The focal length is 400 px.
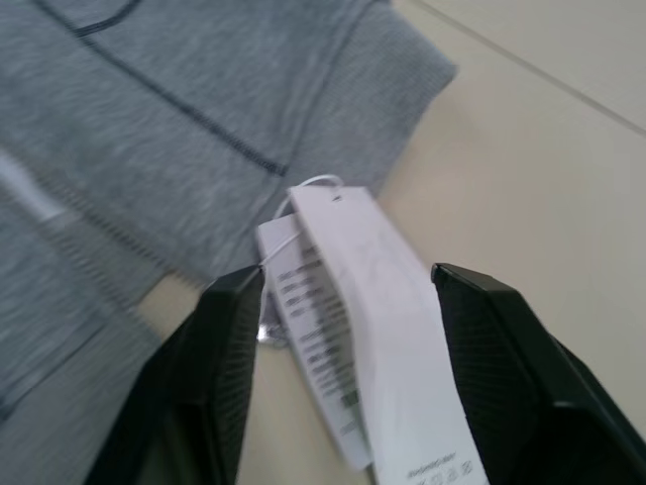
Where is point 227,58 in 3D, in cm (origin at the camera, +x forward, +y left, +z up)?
(17.3, 3.9, 8.0)

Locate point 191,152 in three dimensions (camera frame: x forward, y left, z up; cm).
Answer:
(16.1, 5.1, 3.6)

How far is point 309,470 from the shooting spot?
0.436 ft

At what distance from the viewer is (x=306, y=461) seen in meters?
0.134

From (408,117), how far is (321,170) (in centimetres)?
4.7

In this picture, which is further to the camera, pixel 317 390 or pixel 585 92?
pixel 585 92

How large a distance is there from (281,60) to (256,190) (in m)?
0.061

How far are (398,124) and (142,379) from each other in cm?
15.0

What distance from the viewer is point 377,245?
15.9 cm

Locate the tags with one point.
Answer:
(347, 302)

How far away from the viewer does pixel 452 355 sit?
90 mm

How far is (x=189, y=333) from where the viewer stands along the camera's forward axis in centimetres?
6.8

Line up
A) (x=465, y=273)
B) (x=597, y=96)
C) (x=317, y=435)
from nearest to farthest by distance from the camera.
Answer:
1. (x=465, y=273)
2. (x=317, y=435)
3. (x=597, y=96)

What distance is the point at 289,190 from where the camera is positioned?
6.08 inches

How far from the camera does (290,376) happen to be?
0.145 m

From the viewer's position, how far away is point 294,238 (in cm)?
15.6

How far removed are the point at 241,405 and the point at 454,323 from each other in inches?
1.91

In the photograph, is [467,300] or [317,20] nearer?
[467,300]
